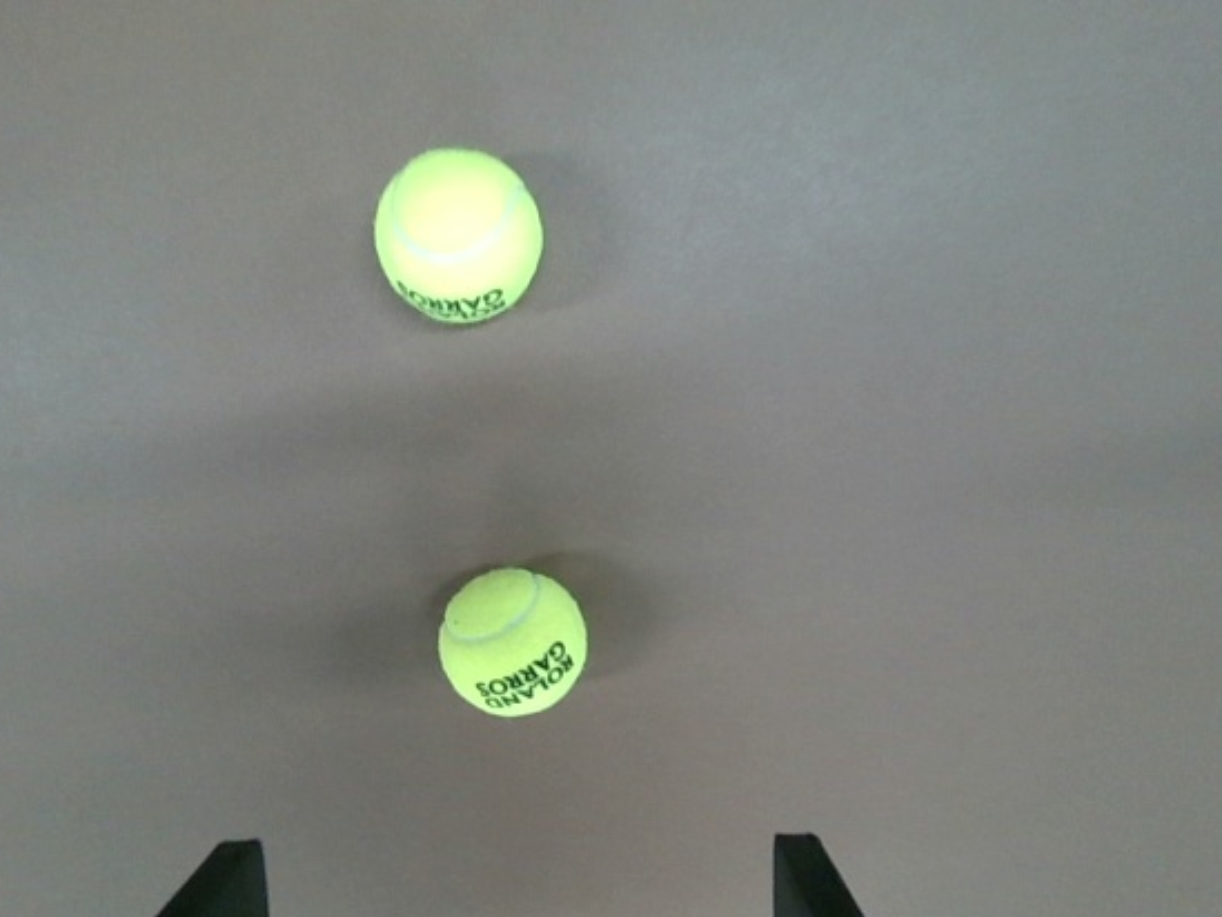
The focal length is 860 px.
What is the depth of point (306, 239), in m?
0.383
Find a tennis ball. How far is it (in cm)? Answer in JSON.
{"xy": [455, 221], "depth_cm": 32.4}
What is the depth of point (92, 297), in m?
0.394
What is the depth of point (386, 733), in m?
0.450
